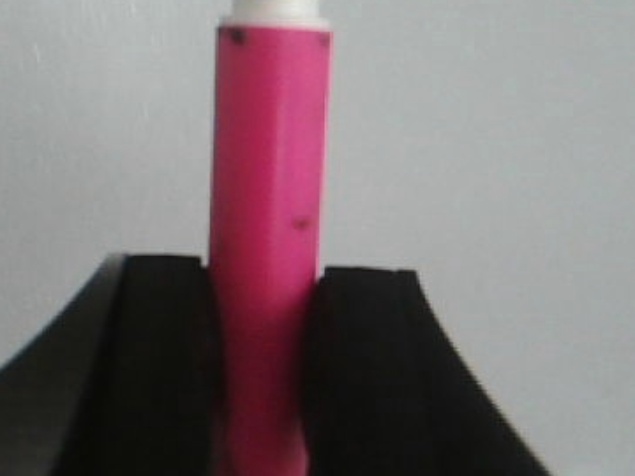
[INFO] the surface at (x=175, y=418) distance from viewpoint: 8.6 cm
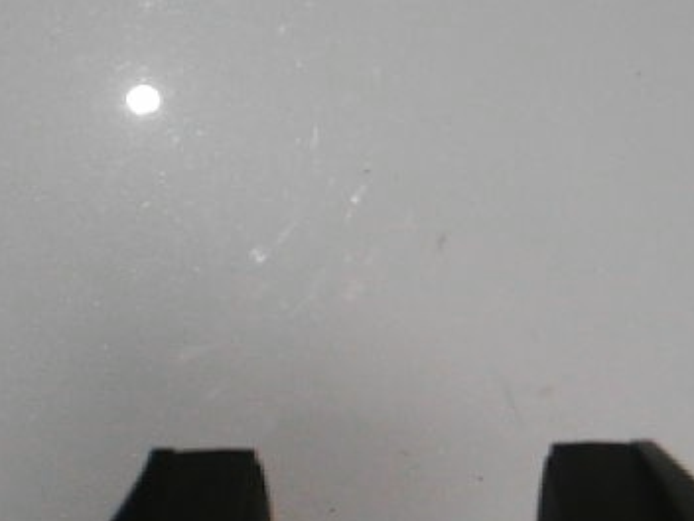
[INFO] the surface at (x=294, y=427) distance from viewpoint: 30.9 cm
